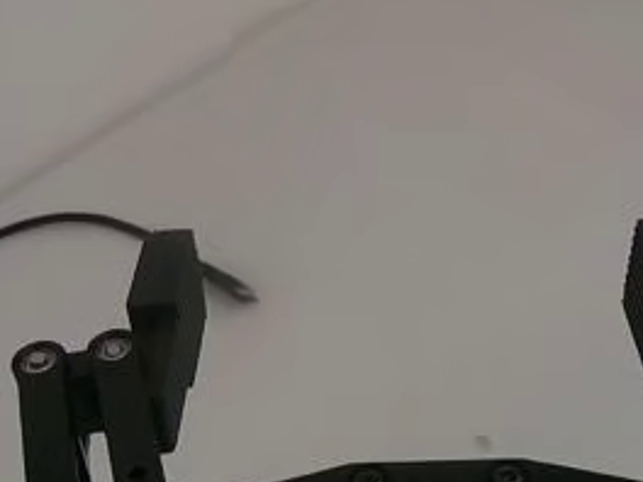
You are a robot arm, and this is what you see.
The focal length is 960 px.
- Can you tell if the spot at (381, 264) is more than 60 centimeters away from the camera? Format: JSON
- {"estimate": false}
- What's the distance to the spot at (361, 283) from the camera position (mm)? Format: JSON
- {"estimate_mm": 404}
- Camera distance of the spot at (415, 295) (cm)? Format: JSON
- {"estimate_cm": 38.7}
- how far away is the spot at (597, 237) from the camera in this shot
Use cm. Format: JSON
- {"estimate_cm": 37.2}
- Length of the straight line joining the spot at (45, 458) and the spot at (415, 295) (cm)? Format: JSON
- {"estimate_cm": 26.0}
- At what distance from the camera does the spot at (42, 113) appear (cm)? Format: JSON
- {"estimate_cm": 54.8}
